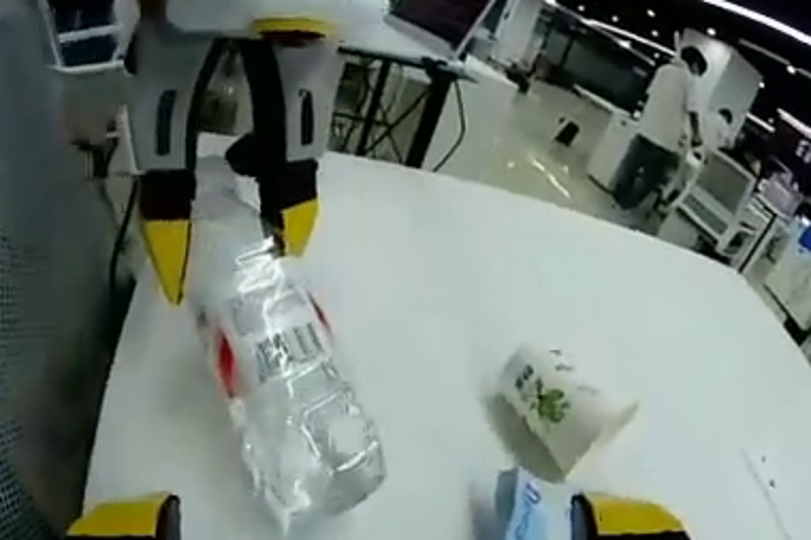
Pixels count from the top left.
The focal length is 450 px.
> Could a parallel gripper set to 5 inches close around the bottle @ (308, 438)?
Yes
